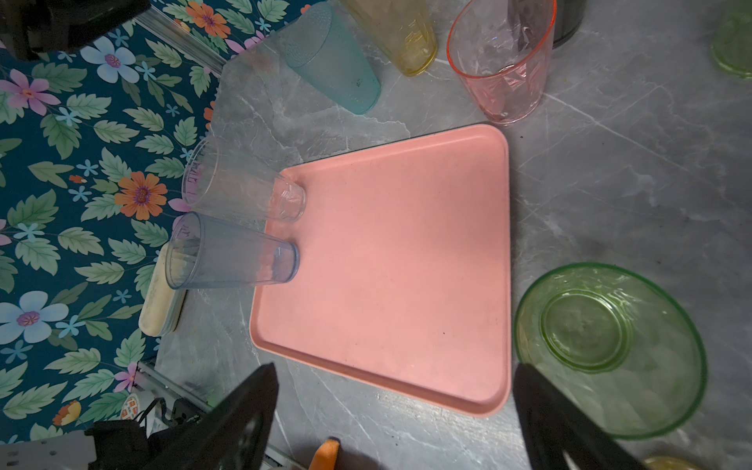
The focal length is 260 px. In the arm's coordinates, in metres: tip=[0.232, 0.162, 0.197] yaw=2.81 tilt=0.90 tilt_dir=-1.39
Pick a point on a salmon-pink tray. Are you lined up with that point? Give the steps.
Salmon-pink tray: at (390, 312)
Spot straight below the gripper: (494, 338)
Error right in the image ~ -0.112 m
Error up in the image ~ 0.022 m
Image right, in the arm's axes = (cos(yaw), sin(yaw)) = (cos(2.81), sin(2.81)) = (-0.946, 0.326)
Image up, in the arm's axes = (-sin(yaw), cos(yaw)) = (-0.326, -0.946)
Move = error right * image right + error up * image up = -0.112 * (-0.946, 0.326) + 0.022 * (-0.326, -0.946) = (0.099, -0.057) m
New position = tip + move = (0.232, 0.162) + (0.099, -0.057) = (0.331, 0.105) m
Distance to move = sqrt(0.099**2 + (-0.057)**2) = 0.114 m
Lined up (within 0.02 m)? 0.114 >= 0.02, so no
